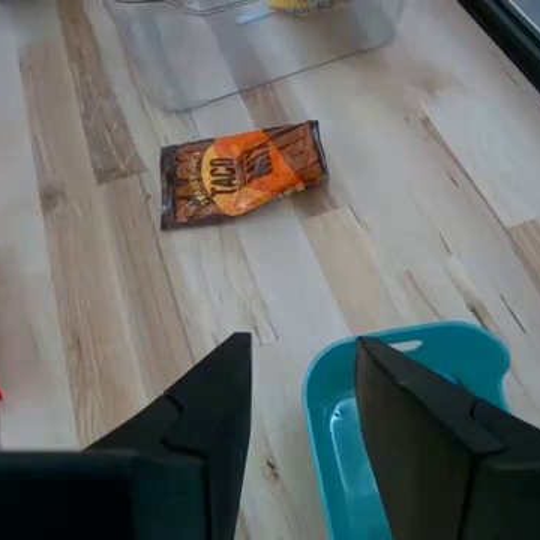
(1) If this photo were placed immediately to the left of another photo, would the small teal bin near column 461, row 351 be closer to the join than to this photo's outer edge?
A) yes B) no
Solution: A
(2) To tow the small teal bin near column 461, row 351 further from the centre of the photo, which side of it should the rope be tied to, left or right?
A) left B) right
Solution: B
